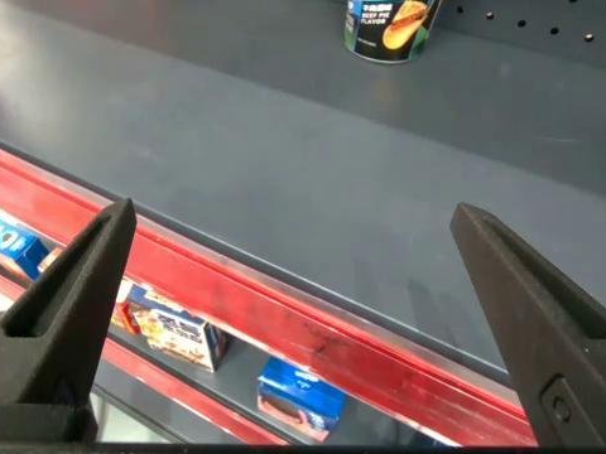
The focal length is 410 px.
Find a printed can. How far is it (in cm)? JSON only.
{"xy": [388, 24], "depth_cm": 32.4}
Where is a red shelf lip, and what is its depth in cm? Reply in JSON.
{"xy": [418, 386], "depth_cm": 20.5}
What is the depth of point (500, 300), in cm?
10.1
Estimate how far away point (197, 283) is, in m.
0.237
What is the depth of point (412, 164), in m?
0.276
